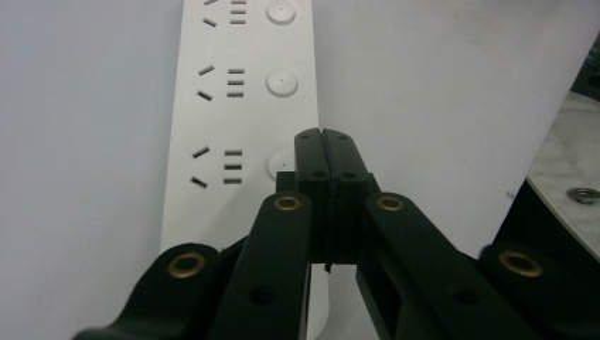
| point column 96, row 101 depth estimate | 7 in |
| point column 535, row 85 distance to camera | 8 in |
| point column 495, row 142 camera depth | 7 in |
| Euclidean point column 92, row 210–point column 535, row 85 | 11 in |
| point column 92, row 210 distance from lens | 6 in |
